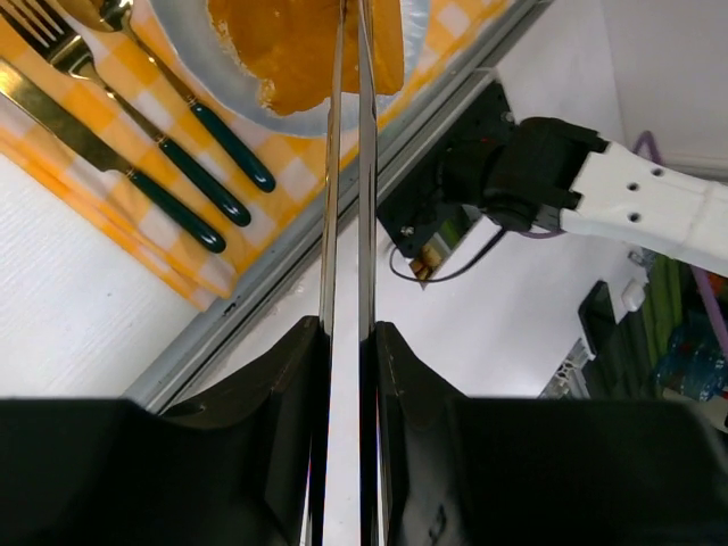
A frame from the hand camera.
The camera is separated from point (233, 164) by 32.7 cm.
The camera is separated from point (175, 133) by 29.8 cm.
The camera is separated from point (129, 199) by 29.2 cm.
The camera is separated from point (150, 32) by 27.2 cm.
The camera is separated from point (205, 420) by 6.4 cm.
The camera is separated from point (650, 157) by 40.0 cm.
